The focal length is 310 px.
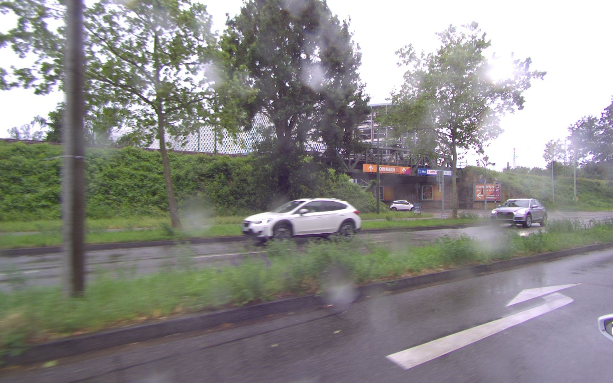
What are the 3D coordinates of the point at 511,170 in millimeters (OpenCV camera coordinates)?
(37787, -4179, 58505)

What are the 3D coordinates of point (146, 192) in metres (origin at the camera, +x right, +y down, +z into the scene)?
(-12.29, -0.06, 23.84)

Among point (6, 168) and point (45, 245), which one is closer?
point (45, 245)

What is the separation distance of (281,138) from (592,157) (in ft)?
246

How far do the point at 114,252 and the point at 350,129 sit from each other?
20113 millimetres

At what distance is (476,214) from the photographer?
23085 mm

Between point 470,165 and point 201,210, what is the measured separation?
45545mm

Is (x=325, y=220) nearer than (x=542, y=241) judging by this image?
No

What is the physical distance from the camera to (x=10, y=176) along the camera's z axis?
20.5 m

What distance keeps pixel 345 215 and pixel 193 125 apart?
8950 mm

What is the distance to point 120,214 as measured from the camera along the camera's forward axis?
20.7 meters

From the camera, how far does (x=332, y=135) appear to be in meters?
21.9

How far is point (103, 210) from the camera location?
20.4 metres

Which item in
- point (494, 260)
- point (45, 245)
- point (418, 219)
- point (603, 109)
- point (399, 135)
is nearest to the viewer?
point (494, 260)

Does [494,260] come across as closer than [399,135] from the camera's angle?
Yes

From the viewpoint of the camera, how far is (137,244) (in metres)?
10.2

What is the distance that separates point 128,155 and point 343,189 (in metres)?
20.0

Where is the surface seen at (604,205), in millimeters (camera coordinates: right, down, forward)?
(45520, 1726, 48445)

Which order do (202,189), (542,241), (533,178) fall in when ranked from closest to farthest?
(542,241) → (202,189) → (533,178)

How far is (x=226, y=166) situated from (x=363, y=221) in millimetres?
20268

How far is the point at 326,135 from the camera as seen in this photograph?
2186 centimetres

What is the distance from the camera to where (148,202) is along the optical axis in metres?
22.5

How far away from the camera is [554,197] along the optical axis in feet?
160
